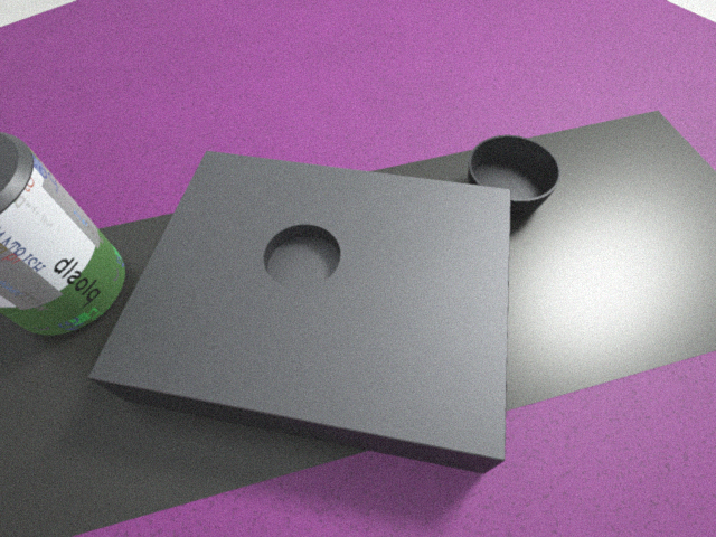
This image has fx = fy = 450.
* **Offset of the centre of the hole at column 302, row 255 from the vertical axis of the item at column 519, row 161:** 6.7 in
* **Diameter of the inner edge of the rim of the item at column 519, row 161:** 2.4 in
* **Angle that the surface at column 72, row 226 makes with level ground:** 90 degrees
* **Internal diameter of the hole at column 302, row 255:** 1.8 in
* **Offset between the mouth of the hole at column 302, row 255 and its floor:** 0.5 in
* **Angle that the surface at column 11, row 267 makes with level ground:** 90 degrees
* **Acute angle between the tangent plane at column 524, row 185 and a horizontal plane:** 0 degrees
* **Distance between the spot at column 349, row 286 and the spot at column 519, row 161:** 7.5 in
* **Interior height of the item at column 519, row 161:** 0.8 in
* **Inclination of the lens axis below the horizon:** 58 degrees
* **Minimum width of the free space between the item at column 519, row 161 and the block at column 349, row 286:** 0.2 in
